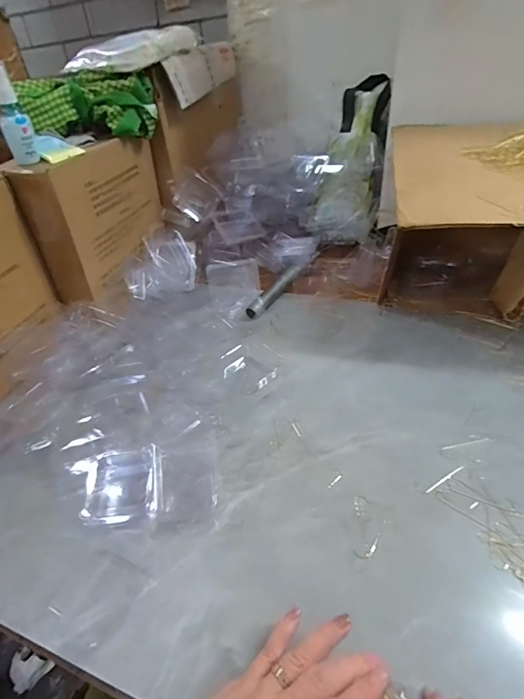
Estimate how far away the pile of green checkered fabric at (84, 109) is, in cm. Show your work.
Endpoints: (19, 105), (156, 105)
Actual size ≈ 22.2 cm
Size in the image = 156 − 19 = 137 px
Focal length ≈ 410 px
Distance from the camera = focal length × actual size / size in the image = 410 × 22.2 / 137 = 66.4 cm
